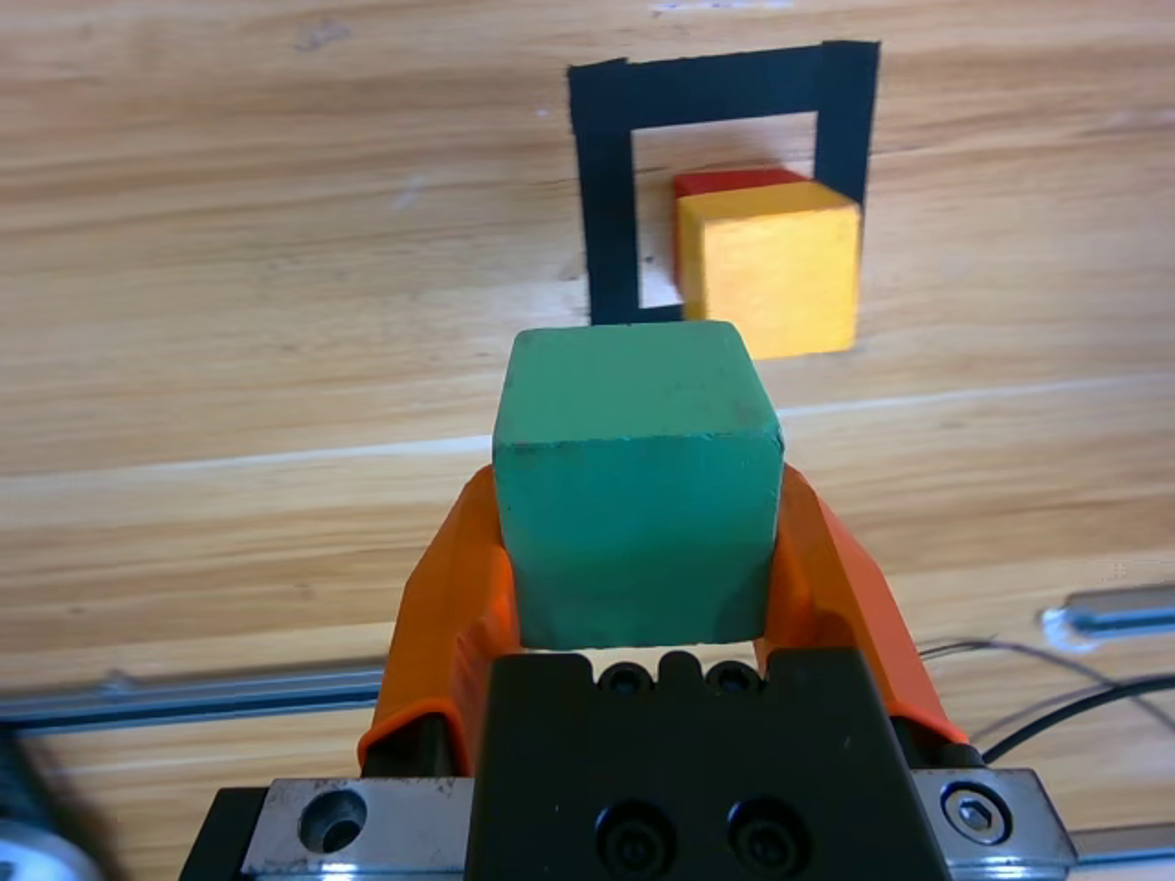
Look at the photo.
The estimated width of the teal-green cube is 42 mm.
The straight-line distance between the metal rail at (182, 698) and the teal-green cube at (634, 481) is 319 mm.
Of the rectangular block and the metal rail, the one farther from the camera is the metal rail.
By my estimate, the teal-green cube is 107 mm from the camera.
